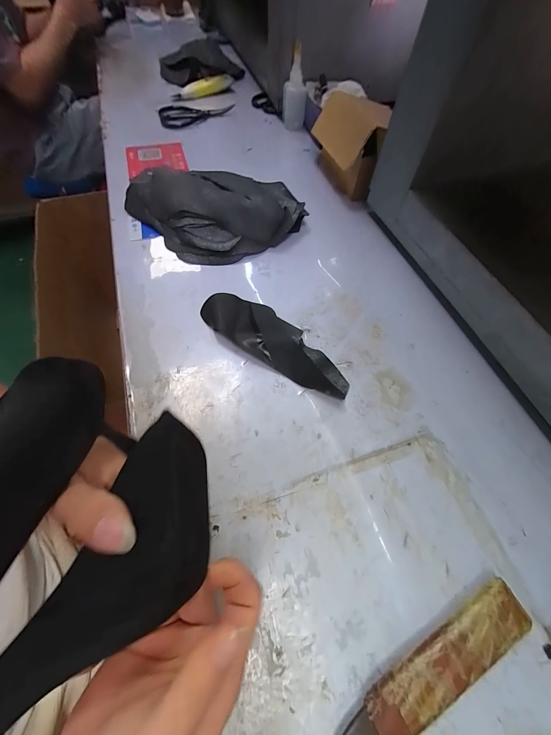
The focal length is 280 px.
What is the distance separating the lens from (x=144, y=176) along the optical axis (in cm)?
51.9

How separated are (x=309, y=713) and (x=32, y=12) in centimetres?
211.8

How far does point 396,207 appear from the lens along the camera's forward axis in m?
0.439

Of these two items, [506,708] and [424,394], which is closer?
[506,708]

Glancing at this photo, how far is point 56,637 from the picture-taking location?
153mm

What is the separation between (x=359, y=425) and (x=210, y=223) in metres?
0.391

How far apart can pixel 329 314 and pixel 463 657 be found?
1.239 feet

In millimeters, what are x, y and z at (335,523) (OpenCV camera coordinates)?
(61, 160, 285)

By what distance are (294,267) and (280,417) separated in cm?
25.6

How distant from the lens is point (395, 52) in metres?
0.616

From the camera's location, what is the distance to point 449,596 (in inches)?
10.23

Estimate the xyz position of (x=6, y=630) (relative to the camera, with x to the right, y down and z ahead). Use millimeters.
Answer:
(-152, 148, 157)

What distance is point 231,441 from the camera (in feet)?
1.057

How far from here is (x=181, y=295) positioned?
1.382 ft

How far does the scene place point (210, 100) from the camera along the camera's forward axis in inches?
30.71

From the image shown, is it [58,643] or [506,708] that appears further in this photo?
[506,708]

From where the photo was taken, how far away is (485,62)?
0.969 ft

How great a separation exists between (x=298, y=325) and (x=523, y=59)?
36.4 centimetres

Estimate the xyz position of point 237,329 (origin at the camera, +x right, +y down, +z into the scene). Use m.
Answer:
(-0.053, -0.053, 0.387)

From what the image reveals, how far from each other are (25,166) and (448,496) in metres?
1.641

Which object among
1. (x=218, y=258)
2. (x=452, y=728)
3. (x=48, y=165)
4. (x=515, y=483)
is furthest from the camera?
(x=48, y=165)

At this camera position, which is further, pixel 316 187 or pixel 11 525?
pixel 316 187

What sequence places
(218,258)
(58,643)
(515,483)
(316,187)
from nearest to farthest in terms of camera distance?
(58,643), (515,483), (218,258), (316,187)
